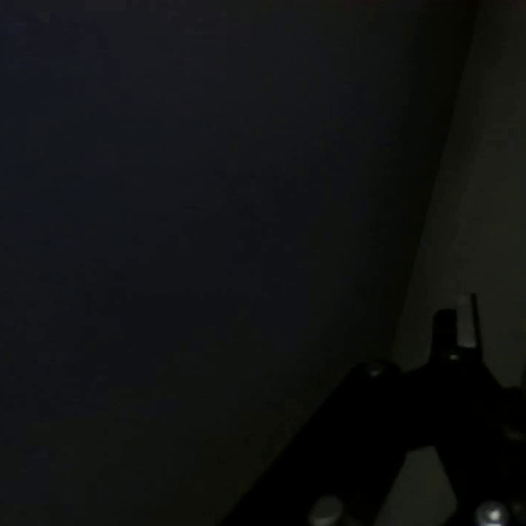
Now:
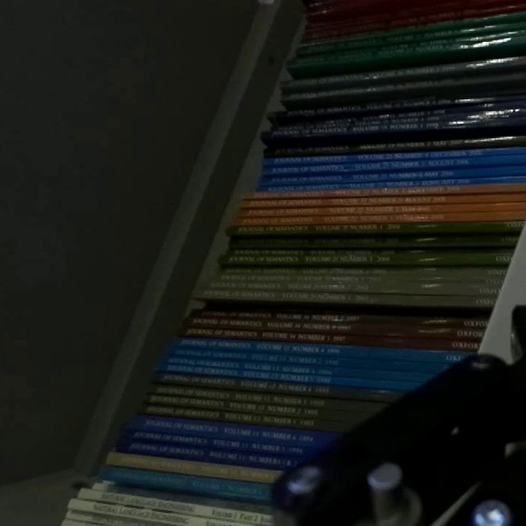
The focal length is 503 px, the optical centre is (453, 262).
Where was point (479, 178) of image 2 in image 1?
out of view
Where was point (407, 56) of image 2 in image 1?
out of view
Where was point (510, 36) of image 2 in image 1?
out of view
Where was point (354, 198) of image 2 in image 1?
out of view
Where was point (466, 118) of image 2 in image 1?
out of view
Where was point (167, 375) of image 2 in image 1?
out of view
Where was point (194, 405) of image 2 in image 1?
out of view
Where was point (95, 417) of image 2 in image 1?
out of view
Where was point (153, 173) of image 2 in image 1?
out of view
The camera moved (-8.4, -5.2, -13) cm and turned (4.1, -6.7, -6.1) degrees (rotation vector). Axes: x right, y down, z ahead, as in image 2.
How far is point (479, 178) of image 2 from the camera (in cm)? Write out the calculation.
Same point in image 1: out of view, so can't triangulate
Depth ≈ 34.2 cm
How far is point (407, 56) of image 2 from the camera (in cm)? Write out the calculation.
Same point in image 1: out of view, so can't triangulate
Depth ≈ 35.5 cm
